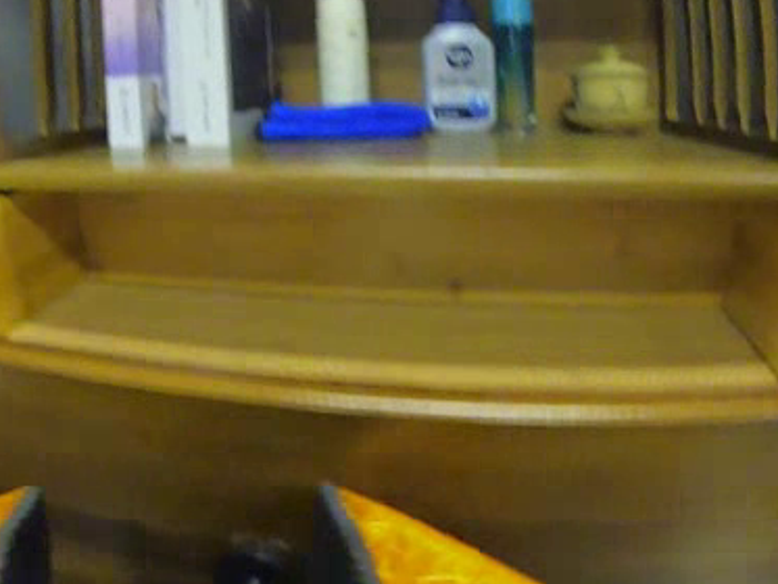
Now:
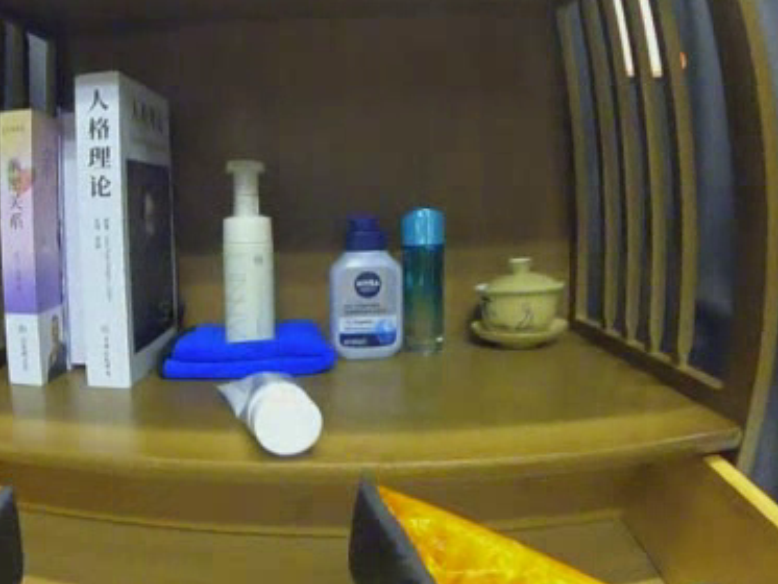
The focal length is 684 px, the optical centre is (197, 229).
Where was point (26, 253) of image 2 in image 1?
[127, 19]
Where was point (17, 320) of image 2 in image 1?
[119, 83]
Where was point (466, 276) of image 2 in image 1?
[556, 65]
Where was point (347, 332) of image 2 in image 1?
[441, 104]
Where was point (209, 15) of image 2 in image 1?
out of view
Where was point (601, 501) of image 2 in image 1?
[696, 284]
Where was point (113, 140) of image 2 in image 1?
out of view
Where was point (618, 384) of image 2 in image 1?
[707, 157]
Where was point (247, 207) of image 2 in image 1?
out of view
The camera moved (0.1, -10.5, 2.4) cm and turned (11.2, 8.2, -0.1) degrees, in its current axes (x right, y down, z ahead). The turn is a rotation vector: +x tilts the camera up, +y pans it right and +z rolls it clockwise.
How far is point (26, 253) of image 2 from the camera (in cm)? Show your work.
In image 1: (127, 19)
Lens distortion: too large to triangulate
Depth ≈ 51.1 cm
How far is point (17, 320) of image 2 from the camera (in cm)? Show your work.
In image 1: (119, 83)
Lens distortion: too large to triangulate
Depth ≈ 51.1 cm
